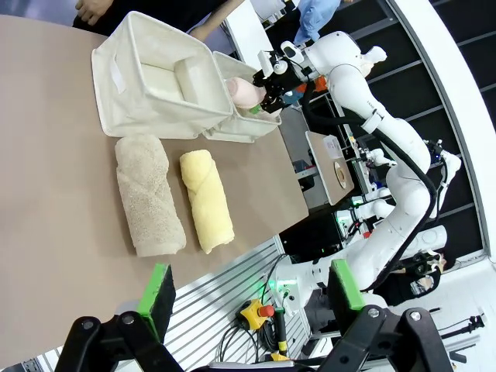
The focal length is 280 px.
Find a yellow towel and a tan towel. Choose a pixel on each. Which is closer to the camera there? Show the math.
Yellow towel: pixel (208, 200), depth ~ 58.0 cm
Tan towel: pixel (148, 194), depth ~ 42.8 cm
Compare the depths: 42.8 < 58.0
Closer to the camera: tan towel
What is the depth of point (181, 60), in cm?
67.0
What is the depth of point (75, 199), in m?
0.390
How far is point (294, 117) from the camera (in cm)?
445.0
